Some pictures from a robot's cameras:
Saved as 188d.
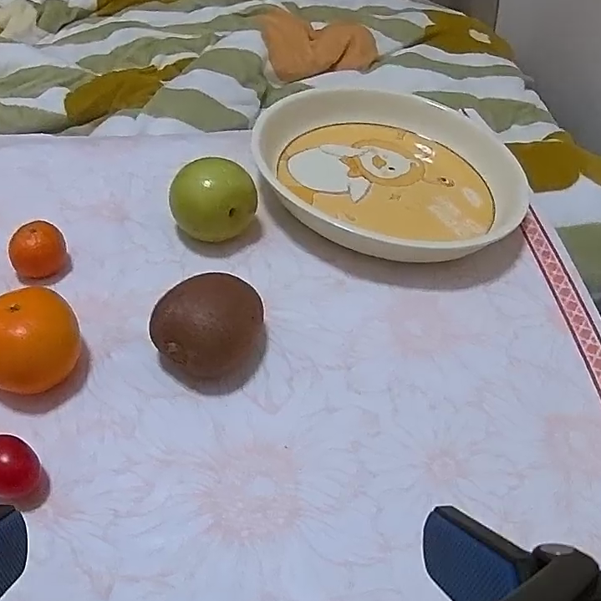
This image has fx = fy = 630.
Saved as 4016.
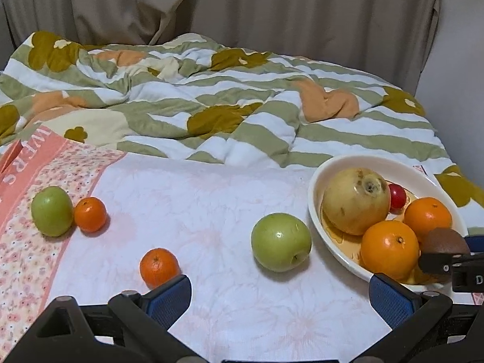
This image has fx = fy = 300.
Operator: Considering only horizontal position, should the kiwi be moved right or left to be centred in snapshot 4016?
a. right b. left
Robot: b
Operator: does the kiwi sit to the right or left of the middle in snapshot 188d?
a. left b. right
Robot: a
